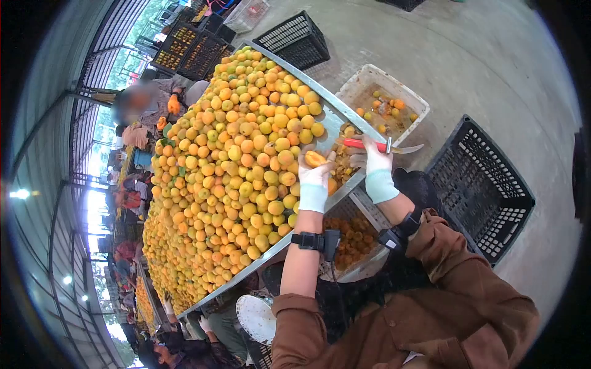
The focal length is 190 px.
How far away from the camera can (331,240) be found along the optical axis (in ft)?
1.22

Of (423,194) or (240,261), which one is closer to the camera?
(423,194)

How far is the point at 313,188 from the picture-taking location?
1.303 ft

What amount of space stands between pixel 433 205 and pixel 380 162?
6.37 inches

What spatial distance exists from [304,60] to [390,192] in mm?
1060

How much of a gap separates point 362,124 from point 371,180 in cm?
18.8

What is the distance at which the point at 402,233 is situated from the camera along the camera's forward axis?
0.32m

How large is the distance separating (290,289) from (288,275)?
3.1cm

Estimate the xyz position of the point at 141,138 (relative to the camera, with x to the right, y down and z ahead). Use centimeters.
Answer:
(-236.9, -56.0, 205.7)

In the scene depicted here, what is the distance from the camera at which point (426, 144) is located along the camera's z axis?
0.71 m

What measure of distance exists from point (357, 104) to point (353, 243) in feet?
2.30

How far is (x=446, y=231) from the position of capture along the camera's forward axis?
27.6cm

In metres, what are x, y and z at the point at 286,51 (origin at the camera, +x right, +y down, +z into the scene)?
(-0.079, -0.757, 0.973)

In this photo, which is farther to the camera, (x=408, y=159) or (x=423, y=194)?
(x=408, y=159)

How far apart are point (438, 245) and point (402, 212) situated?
4.16 inches

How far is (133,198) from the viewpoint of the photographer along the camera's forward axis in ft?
4.30

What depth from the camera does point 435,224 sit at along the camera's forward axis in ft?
0.93

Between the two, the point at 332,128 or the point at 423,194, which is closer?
the point at 423,194

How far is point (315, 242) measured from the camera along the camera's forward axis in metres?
0.37

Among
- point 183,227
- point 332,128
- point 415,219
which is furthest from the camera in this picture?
point 183,227

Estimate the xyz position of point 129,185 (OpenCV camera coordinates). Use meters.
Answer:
(-1.673, 0.098, 1.294)

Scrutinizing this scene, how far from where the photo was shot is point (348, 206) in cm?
87.5

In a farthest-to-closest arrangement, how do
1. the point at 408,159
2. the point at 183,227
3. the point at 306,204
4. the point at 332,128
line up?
the point at 408,159, the point at 183,227, the point at 332,128, the point at 306,204
